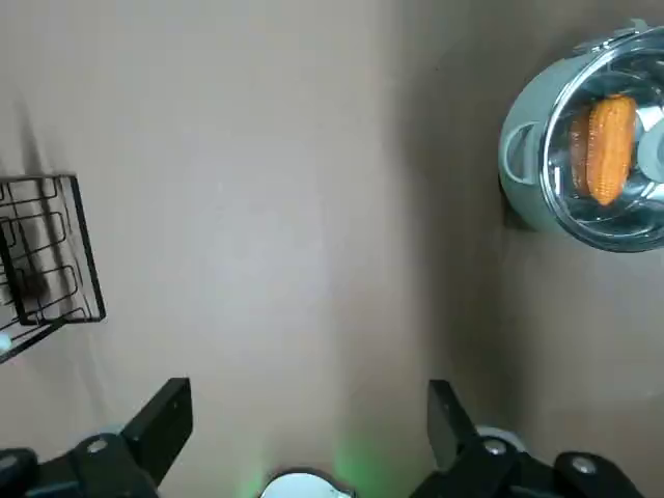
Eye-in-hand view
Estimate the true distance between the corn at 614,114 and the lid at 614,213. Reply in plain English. Straight-line distance, the corn at 614,114 to the lid at 614,213: 12.9 centimeters.
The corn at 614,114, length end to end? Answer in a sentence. The estimated length of the corn at 614,114 is 13.4 centimeters.
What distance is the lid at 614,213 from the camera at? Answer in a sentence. The lid at 614,213 appears at a camera distance of 53.4 centimeters.
